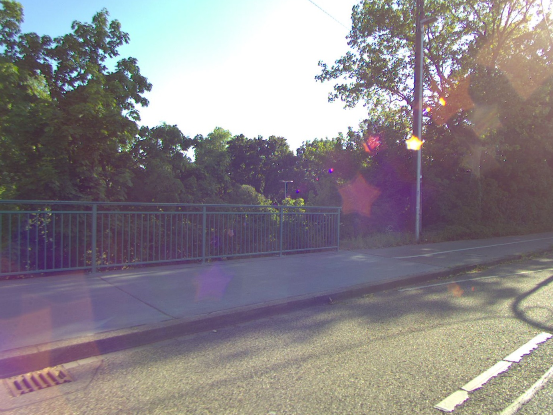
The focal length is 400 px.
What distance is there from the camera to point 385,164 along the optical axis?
18.8 m

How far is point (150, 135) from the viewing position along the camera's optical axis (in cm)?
1078

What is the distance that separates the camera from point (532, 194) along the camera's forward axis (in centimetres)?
2637

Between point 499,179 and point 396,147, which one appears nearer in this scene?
point 396,147

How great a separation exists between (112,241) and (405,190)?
46.9ft

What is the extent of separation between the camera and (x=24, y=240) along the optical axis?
292 inches

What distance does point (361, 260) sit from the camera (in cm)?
1023

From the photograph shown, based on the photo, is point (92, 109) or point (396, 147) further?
point (396, 147)

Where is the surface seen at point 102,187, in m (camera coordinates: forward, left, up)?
(9.30, 4.15, 0.45)

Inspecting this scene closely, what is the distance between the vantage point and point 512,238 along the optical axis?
19.1 meters

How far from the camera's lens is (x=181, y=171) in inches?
502

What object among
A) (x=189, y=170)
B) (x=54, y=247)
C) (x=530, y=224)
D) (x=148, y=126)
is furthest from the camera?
(x=530, y=224)

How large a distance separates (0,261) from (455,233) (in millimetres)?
17264

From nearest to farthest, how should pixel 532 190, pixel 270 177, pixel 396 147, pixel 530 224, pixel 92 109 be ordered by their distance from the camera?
pixel 92 109, pixel 396 147, pixel 530 224, pixel 532 190, pixel 270 177

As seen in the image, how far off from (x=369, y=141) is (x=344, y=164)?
1.55 metres

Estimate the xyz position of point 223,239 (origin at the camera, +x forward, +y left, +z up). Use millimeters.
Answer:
(11430, 1541, -895)

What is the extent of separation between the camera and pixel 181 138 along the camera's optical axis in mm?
11336

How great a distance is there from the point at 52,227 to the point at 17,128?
1.97 meters

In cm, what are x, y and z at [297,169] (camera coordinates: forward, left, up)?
(5594, -290, 511)

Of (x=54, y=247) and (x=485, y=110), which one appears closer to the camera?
(x=54, y=247)

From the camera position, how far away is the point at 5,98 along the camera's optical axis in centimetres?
809

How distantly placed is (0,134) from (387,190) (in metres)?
15.4

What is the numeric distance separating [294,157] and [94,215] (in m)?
55.3
